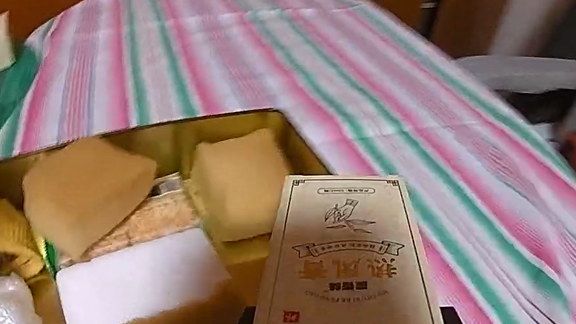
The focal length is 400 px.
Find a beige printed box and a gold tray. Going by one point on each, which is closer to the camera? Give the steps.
Beige printed box: at (350, 295), depth ≈ 11.3 cm
Gold tray: at (226, 122), depth ≈ 26.8 cm
Compare the depths: 11.3 < 26.8
Closer to the camera: beige printed box
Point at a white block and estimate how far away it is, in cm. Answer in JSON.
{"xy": [136, 282], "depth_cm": 19.1}
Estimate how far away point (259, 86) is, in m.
0.391
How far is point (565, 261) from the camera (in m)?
0.283
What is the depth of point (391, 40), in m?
0.533
